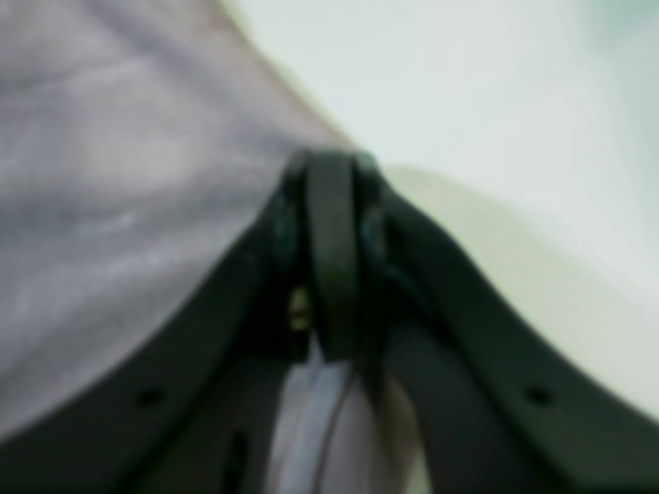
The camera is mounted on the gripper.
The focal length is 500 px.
depth at point (600, 198)	11.6cm
point (620, 91)–point (653, 152) distance	1.7cm
point (472, 212) / point (167, 204) distance	7.4cm
viewer distance to point (448, 69)	11.9cm
point (569, 179) distance from viewpoint	11.6cm
